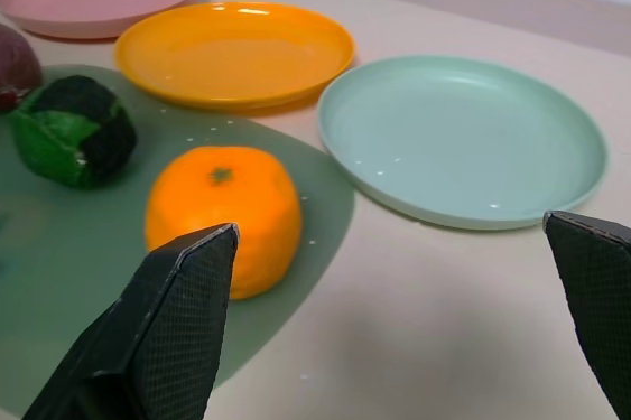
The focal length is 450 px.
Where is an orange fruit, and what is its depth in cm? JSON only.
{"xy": [211, 186], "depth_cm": 18.5}
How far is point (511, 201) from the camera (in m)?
0.267
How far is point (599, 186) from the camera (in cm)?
25.9
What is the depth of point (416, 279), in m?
0.227
